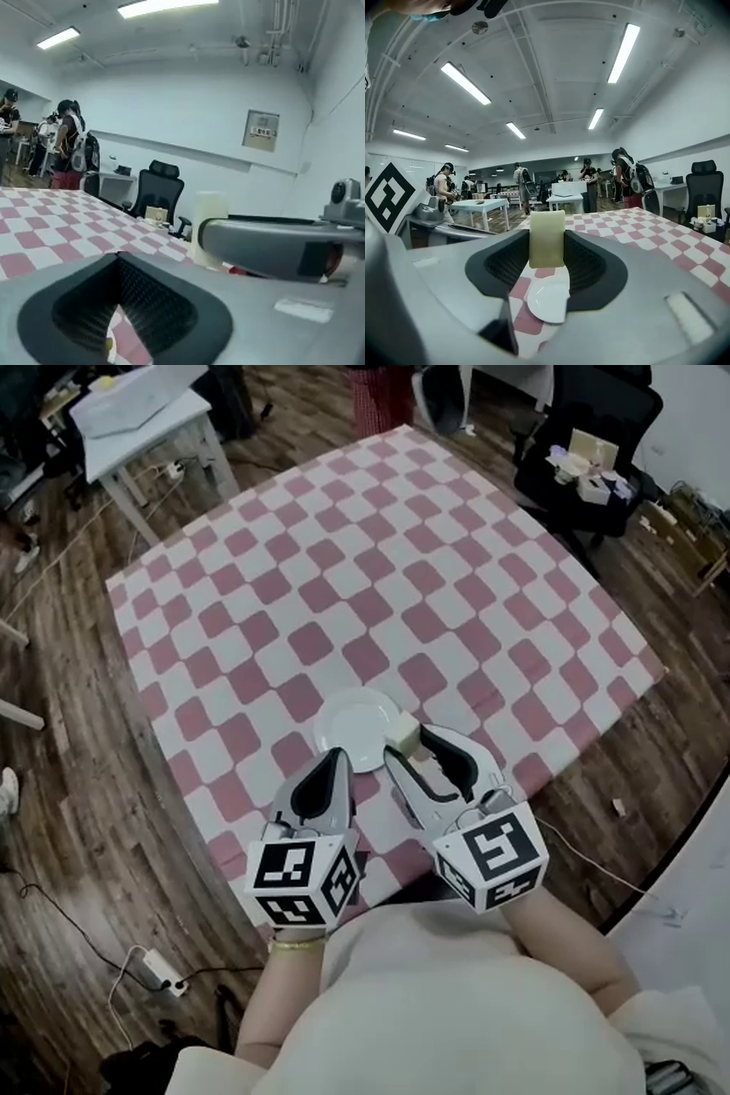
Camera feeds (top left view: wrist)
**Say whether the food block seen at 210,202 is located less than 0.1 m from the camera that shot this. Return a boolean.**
False

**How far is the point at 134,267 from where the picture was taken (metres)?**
0.092

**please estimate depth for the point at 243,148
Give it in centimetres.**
277.1

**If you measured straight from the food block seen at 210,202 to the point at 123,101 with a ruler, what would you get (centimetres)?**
372.0

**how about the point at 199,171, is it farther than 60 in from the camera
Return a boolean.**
True

